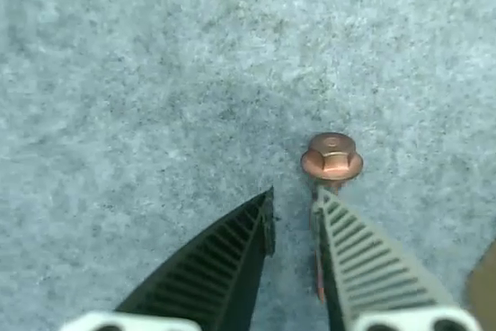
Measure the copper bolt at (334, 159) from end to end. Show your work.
Physical size ≈ 1.8 cm
Opposite edges: (309, 144), (358, 173)
Size in pixels = √((358 - 309)² + (173 - 144)²) = 57 px
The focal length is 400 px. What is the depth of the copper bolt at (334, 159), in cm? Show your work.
Distance = focal length · physical size / size in pixels = 400 · 1.8 / 57 = 12.6 cm
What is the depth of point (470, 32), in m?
0.125
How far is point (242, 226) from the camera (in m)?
0.111
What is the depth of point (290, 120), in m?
0.137
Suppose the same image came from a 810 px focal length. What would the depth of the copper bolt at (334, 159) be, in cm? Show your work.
Distance = focal length · physical size / size in pixels = 810 · 1.8 / 57 = 25.6 cm
